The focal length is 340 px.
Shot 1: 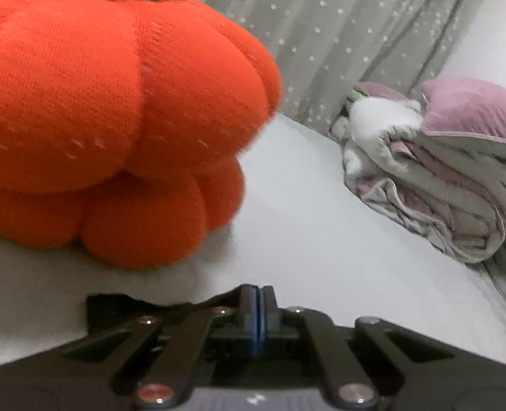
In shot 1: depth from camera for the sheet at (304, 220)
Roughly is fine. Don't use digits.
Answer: fifty-nine centimetres
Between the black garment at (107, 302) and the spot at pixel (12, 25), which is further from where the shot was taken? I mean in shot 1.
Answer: the black garment at (107, 302)
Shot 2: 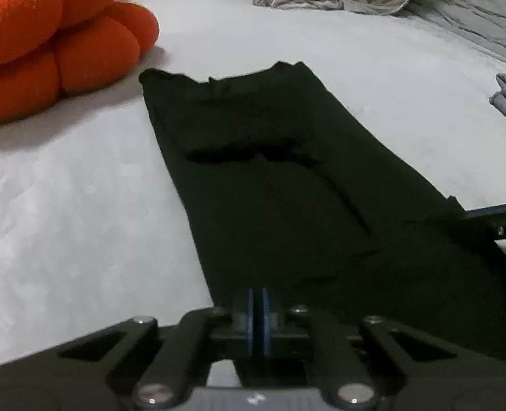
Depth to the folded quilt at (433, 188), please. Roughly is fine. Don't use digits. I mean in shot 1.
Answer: eighty centimetres
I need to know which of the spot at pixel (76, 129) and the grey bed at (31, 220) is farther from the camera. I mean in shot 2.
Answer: the spot at pixel (76, 129)
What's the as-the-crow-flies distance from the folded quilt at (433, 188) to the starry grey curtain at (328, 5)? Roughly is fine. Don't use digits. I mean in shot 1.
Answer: one hundred fifty-nine centimetres
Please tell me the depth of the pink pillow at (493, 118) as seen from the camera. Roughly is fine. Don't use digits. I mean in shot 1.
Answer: sixty-four centimetres
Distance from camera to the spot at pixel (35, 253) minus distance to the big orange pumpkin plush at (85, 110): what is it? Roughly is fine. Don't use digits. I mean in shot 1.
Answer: ten centimetres
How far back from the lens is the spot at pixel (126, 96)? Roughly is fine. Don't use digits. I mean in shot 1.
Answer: eighteen centimetres
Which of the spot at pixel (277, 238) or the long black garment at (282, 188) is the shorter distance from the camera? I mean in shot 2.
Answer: the spot at pixel (277, 238)
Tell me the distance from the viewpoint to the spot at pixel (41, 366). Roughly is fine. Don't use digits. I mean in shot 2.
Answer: six centimetres
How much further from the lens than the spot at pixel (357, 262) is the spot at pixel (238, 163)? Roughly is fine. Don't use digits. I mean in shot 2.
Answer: seven centimetres
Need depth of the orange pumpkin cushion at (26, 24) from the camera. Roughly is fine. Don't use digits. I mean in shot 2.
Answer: twenty-six centimetres
